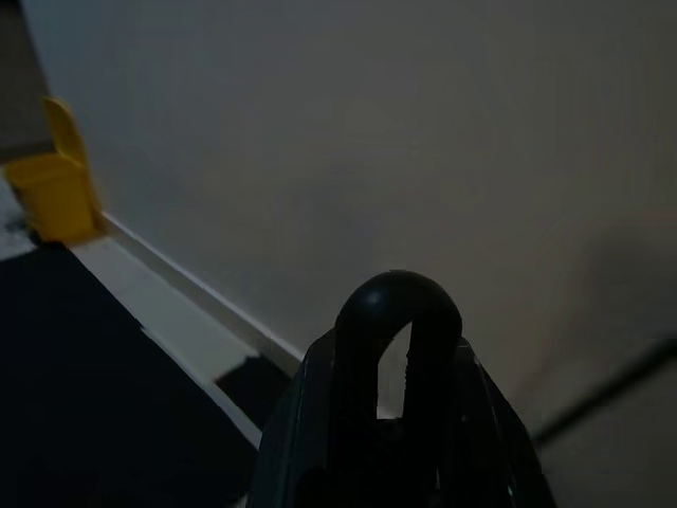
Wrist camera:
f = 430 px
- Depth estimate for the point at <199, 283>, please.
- 45.3 inches
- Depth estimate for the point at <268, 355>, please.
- 40.2 inches
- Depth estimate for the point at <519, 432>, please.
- 2.8 inches
